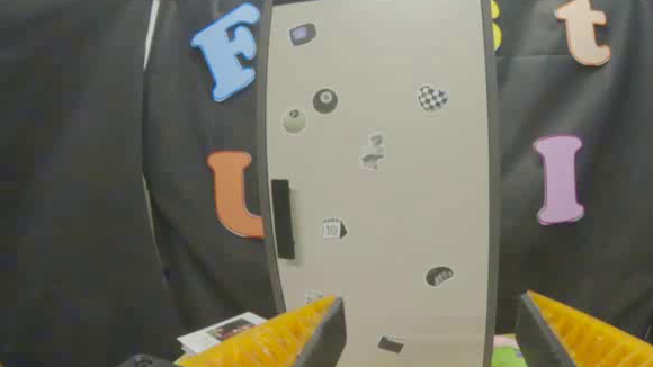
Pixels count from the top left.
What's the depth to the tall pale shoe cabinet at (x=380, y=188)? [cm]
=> about 56.1 centimetres
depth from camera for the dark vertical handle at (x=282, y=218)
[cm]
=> about 61.3 centimetres
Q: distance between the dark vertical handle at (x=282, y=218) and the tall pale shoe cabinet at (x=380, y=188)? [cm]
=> about 17.7 centimetres
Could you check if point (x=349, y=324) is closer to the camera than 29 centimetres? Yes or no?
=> no
